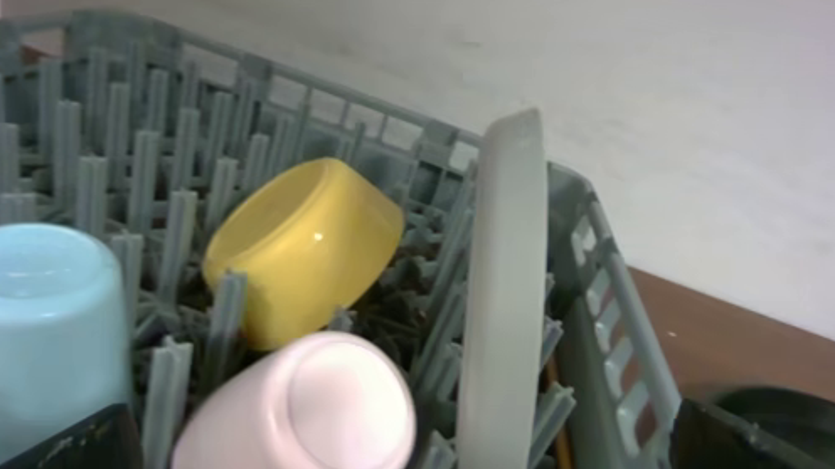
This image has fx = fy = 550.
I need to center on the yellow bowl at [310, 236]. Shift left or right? left
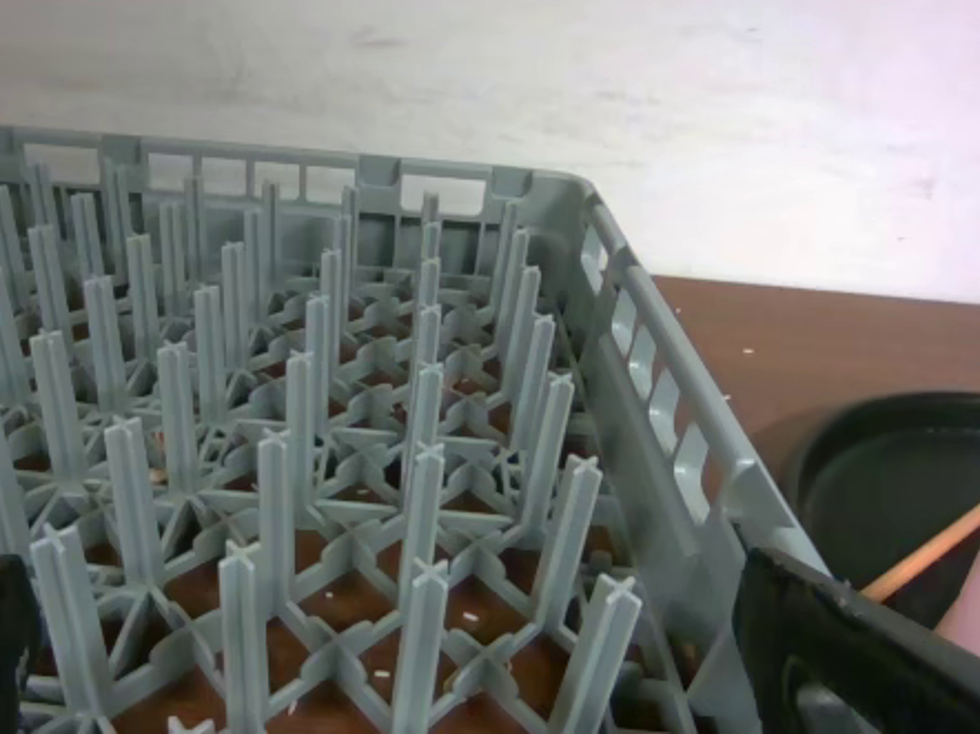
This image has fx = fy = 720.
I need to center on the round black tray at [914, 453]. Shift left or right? right
